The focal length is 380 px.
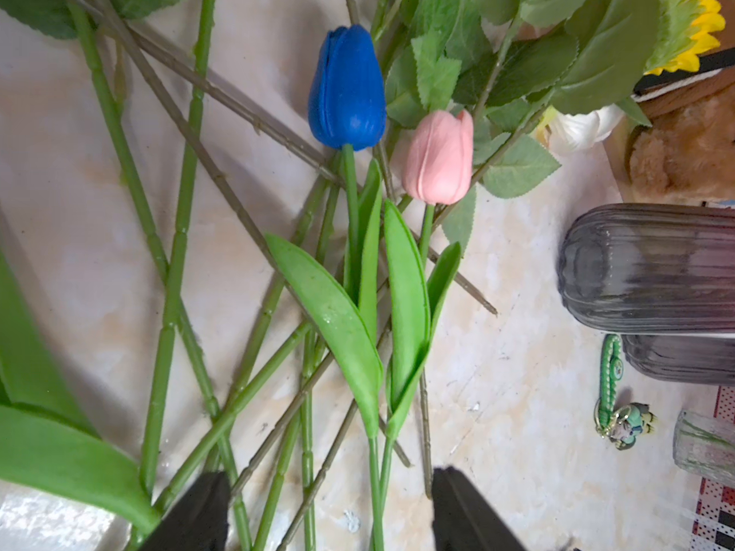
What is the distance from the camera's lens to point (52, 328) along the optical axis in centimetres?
12.9

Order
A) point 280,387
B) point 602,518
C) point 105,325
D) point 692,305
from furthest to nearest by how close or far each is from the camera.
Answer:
point 602,518 → point 692,305 → point 280,387 → point 105,325

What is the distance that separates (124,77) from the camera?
13.8 centimetres

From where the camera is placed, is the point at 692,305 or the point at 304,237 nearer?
the point at 304,237

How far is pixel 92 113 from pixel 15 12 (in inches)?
1.32

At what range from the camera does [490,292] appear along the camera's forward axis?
29.6 cm

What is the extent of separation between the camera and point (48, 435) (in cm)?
10.4

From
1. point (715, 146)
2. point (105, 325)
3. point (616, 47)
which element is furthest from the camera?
point (715, 146)

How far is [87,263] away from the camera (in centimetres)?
13.5

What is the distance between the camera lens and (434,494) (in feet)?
0.315

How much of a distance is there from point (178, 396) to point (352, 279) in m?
0.089

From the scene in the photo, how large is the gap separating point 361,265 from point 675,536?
70.6 cm

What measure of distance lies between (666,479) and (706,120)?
0.444 meters

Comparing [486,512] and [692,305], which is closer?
[486,512]

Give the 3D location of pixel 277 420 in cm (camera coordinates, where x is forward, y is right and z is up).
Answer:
(18.9, -4.6, -6.8)

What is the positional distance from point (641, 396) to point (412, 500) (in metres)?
0.378

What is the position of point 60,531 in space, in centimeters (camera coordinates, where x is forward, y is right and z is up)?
(13.3, -11.5, -9.0)

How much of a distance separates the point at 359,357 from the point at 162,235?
9.5 cm

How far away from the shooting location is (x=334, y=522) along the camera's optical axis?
215mm

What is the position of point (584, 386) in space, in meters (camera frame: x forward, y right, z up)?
(0.398, 0.206, -0.100)

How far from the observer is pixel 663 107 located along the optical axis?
381mm

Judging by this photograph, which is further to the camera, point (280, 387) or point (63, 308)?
point (280, 387)

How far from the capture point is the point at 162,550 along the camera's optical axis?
0.065m
